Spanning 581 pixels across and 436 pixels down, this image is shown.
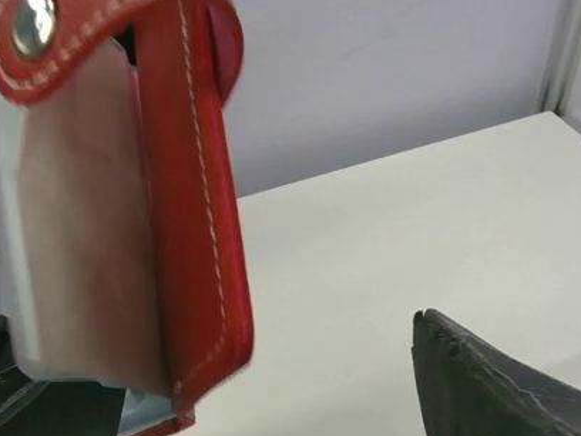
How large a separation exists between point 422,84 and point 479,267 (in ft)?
0.915

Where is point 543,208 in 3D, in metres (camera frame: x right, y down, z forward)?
(0.302, -0.010, 0.743)

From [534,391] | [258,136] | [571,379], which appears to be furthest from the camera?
[258,136]

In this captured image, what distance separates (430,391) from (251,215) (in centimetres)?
64.1

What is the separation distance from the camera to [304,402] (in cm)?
56.6

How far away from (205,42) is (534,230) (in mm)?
671

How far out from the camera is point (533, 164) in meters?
0.808

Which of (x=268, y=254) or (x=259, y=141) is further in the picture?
(x=259, y=141)

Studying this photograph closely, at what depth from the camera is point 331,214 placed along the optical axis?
760 millimetres

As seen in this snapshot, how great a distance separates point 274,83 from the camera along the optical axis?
0.754 m

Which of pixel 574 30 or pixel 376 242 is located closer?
pixel 376 242

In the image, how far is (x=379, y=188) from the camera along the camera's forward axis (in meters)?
0.788

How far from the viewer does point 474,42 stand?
2.679ft

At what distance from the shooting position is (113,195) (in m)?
0.113

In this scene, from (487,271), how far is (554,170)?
21.0cm

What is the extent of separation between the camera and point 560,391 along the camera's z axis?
0.307 ft

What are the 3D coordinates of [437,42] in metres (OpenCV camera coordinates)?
(0.187, -0.222, 0.797)

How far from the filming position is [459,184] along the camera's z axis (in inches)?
30.88

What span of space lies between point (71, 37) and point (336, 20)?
0.668 metres

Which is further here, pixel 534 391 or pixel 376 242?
pixel 376 242

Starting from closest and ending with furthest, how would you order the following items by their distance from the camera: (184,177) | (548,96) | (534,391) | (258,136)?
(534,391)
(184,177)
(258,136)
(548,96)

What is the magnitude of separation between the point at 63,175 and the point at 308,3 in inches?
25.49

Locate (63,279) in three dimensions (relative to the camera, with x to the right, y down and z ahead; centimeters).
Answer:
(-3.6, 1.0, 9.7)
